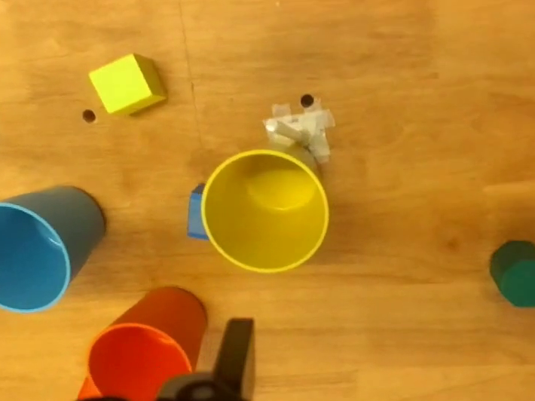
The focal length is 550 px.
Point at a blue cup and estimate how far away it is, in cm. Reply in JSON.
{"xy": [28, 236], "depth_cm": 42.8}
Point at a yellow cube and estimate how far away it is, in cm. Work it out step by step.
Position in the image: (129, 87)
Edges: (99, 96), (157, 73)
Size in pixels = sqrt((157 - 99)**2 + (96 - 73)**2) = 62 px
Actual size ~ 4.2 cm
Distance from the camera = focal length * actual size / size in pixels = 550 * 4.2 / 62 = 37.3 cm
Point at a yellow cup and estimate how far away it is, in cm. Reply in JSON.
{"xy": [262, 200], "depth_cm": 41.0}
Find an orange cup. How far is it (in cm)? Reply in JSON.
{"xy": [145, 349], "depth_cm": 45.1}
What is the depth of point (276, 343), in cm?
46.7
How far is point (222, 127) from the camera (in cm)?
39.8
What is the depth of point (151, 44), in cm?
38.0
